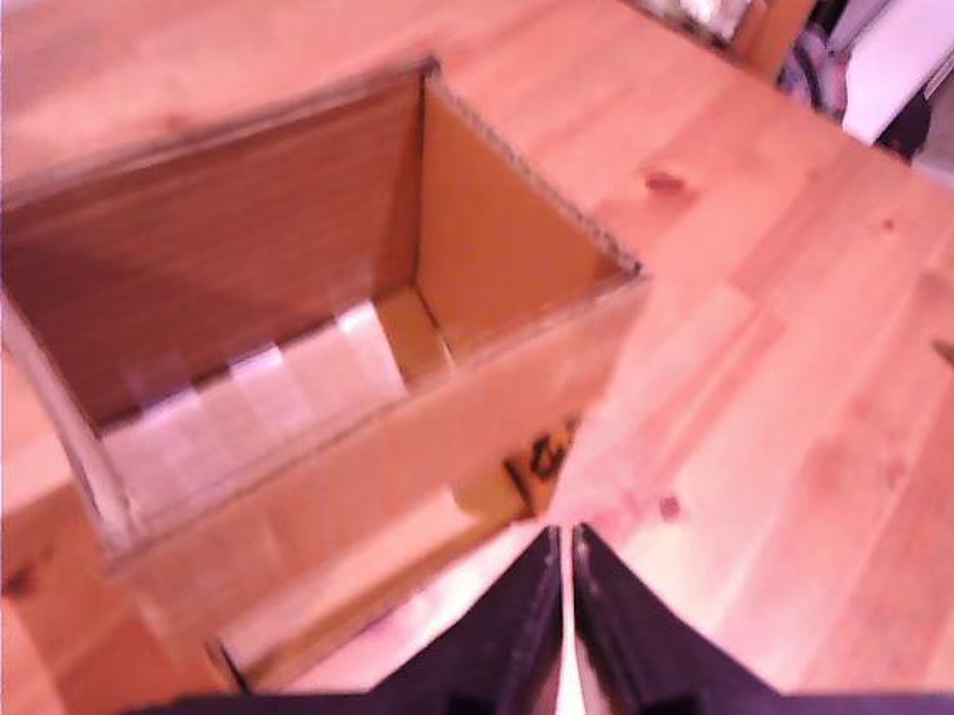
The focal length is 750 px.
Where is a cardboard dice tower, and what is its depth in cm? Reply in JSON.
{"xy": [304, 325], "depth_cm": 31.3}
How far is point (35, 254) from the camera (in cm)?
20.2
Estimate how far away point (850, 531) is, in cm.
37.5
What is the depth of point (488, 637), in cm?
8.9
